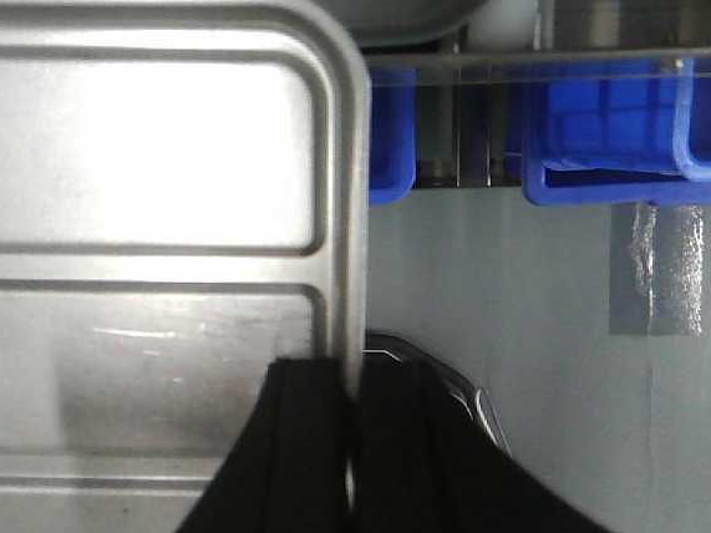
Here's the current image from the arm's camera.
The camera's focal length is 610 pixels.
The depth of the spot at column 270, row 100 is 12.3 cm.
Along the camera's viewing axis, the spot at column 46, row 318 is 13.3 cm out.
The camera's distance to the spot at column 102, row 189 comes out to 12.6 cm.
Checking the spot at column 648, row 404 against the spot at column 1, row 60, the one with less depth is the spot at column 1, row 60.
